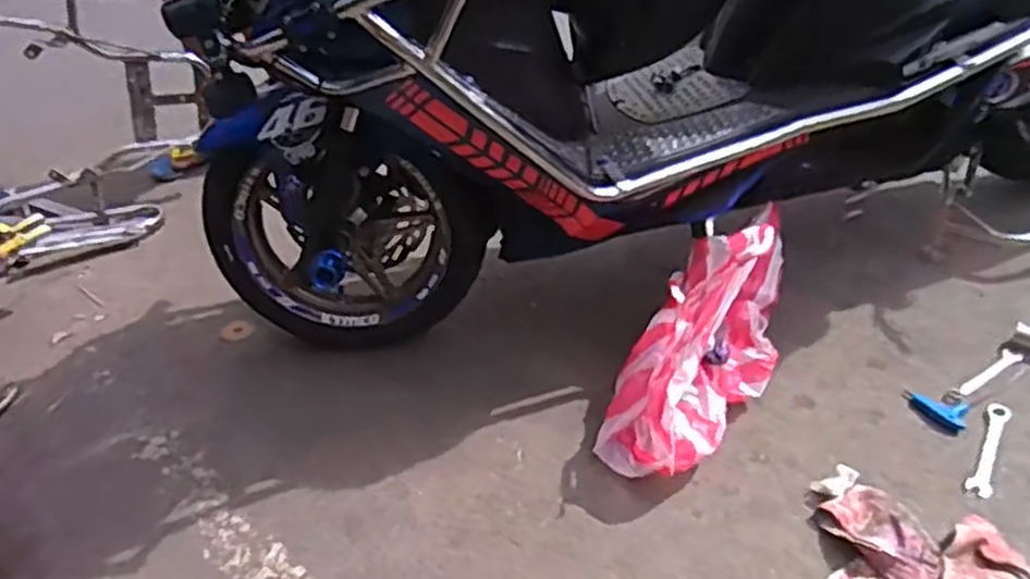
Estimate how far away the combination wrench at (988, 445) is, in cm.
115.3
